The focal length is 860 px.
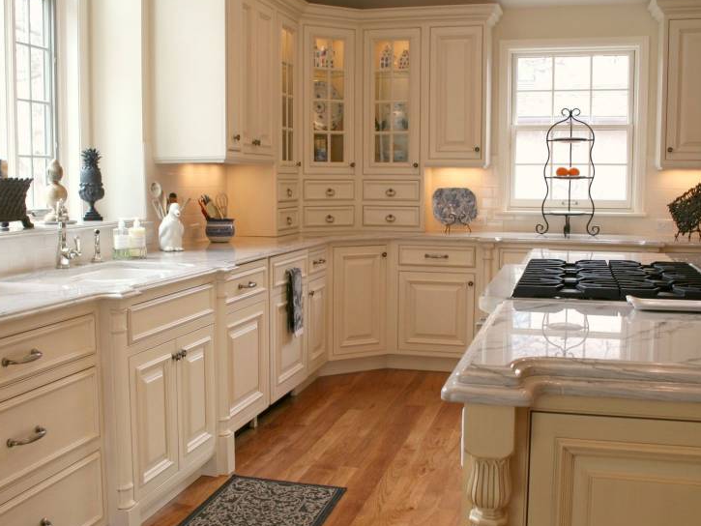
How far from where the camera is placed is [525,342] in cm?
182

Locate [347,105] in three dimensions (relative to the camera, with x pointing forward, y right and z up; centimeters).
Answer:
(583, -2, 106)

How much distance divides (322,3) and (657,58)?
2316mm

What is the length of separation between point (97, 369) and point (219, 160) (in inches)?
72.8

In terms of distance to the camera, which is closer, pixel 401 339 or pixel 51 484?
pixel 51 484

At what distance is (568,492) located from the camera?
1.68 meters

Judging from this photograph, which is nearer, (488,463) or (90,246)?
(488,463)

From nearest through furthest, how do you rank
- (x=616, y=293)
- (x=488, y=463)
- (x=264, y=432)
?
(x=488, y=463), (x=616, y=293), (x=264, y=432)

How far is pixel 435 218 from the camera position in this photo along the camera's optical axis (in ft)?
19.7

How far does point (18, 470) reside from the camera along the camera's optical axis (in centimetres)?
241

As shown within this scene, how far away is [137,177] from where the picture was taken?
4.32 m

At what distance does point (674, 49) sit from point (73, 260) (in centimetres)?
393

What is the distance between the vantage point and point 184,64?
4397 millimetres

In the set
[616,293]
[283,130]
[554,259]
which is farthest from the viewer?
[283,130]

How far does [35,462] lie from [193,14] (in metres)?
2.63

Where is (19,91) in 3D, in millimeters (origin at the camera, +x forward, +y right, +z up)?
(3779, -1467, 761)

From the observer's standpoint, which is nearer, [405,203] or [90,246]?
[90,246]

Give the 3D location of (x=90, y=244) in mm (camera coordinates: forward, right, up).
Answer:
(3882, -1184, 86)

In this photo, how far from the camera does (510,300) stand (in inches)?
95.4

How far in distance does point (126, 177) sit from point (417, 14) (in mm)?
2409

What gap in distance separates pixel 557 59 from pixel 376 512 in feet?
12.5

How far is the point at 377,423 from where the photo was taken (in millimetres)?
4542

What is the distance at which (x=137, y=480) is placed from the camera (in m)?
3.00
